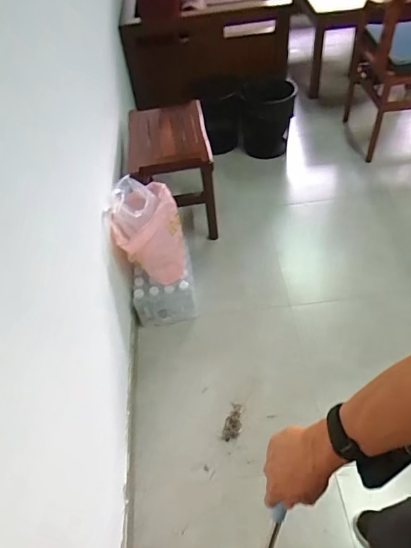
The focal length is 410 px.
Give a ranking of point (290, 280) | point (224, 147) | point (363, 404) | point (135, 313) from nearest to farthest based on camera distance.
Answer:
1. point (363, 404)
2. point (135, 313)
3. point (290, 280)
4. point (224, 147)

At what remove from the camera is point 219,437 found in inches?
50.37

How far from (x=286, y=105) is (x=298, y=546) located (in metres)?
1.769

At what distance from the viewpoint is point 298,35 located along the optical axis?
243.3 cm

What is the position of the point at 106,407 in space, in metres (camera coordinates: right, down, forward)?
(-0.312, 0.422, 1.281)

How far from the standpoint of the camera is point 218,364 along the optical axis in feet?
4.874

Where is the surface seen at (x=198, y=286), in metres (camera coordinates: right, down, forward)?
(-0.030, 0.052, 1.647)

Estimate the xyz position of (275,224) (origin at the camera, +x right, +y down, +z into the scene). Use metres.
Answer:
(0.328, -0.231, 1.924)

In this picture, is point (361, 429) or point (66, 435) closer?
point (361, 429)

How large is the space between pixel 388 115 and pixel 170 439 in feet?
5.606

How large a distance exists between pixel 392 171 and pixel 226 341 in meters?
1.248

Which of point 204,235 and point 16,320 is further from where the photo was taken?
point 204,235

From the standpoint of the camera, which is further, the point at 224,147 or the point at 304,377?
the point at 224,147

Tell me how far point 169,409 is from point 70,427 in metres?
0.314

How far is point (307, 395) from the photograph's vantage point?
140.0 cm

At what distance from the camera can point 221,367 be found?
4.841 ft

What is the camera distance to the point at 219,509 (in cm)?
114.4

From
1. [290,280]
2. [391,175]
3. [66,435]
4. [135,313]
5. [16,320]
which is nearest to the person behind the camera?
[66,435]

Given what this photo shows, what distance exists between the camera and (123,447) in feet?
3.982

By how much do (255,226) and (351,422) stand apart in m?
1.533

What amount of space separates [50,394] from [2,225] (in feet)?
1.902

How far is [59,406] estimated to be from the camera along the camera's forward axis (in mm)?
1224

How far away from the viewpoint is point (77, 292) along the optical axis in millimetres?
1404
